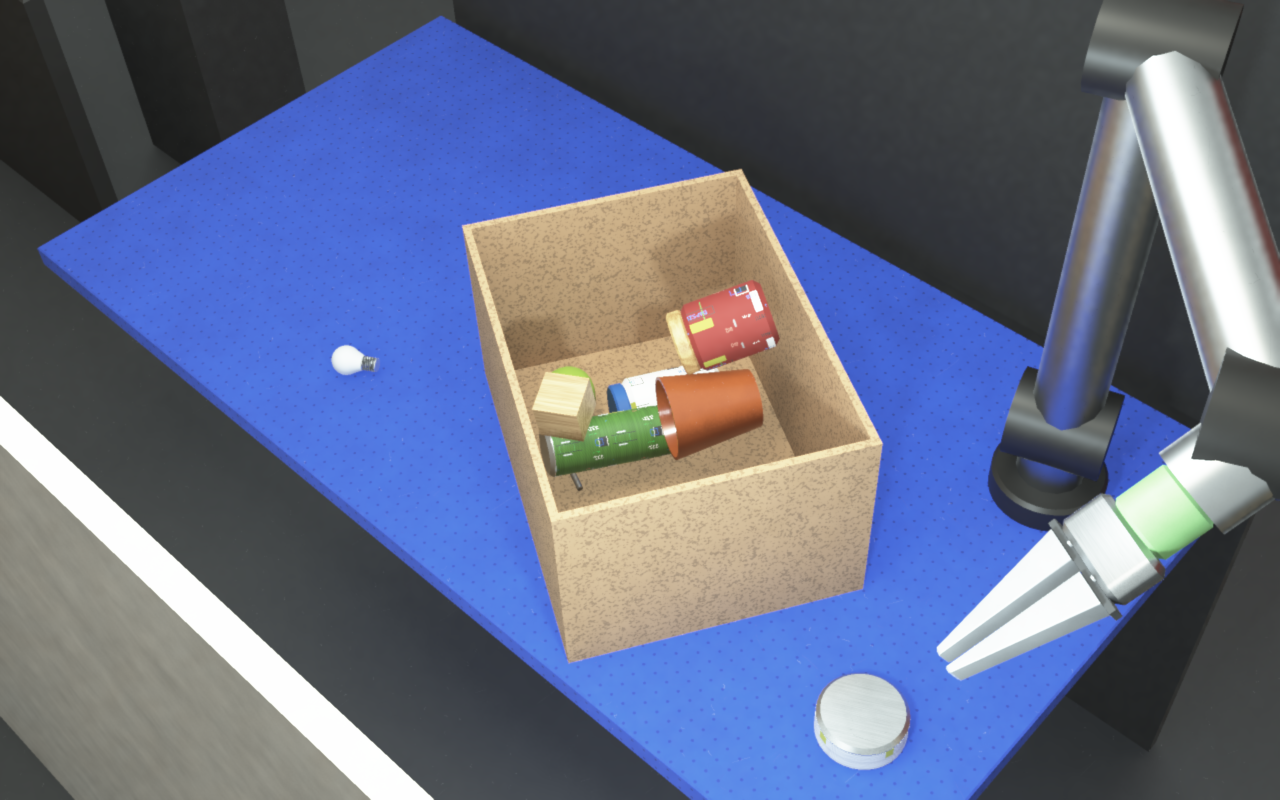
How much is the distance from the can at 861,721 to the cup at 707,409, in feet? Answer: About 1.1 ft apart.
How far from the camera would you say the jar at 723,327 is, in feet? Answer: Close to 4.7 ft.
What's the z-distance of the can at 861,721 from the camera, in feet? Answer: Its depth is about 4.4 ft.
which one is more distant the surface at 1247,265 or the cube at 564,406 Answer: The cube at 564,406, I'd say.
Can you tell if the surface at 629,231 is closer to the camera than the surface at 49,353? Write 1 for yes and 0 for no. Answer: 1
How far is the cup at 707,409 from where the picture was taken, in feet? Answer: That's 4.7 ft.
